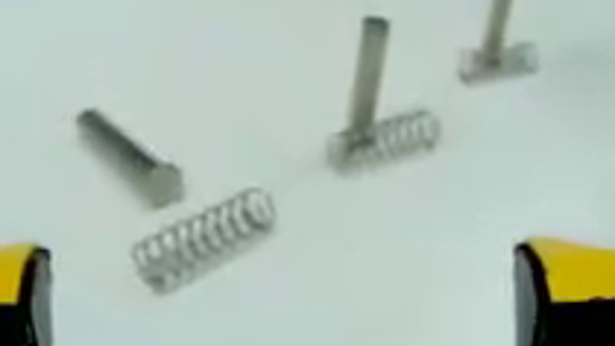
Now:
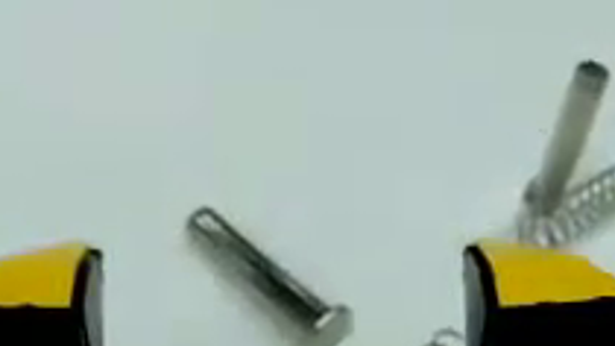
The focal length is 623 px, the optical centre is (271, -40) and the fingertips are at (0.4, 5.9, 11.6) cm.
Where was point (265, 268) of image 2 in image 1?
[124, 140]
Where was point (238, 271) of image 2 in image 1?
[108, 153]
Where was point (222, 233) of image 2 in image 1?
[100, 123]
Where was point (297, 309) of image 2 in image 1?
[142, 165]
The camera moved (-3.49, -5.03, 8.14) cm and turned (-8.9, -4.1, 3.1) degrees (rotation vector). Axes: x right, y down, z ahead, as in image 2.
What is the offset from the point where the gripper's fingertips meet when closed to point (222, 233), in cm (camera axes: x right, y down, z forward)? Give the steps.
Same point in image 1: (100, 123)
Lens distortion: large, but it mostly cancels out here
With the camera's turn undone = (100, 123) rotated by (8.9, 4.1, -3.1) degrees = (157, 28)
Parallax in y = 28 - 233 = -205 px
Pixels from centre = 28 - (-40) = 68 px
Depth = (focal length × move down - pixels from centre × move ahead) / parallax = (623 × (-5.03) - 68 × 8.14) / (-205) = (-3133.69 - 553.52) / (-205) = -3687.21 / (-205) = 18.0 cm
Right of the camera ≈ -1.5 cm
Down from the camera ≈ 8.5 cm
From the fingertips = (right, down, depth) - fingertips = (-1.5, 8.5, 18.0) - (0.4, 5.9, 11.6) = (-1.9, 2.6, 6.4) cm
Would closing now pinch that exact spot? no
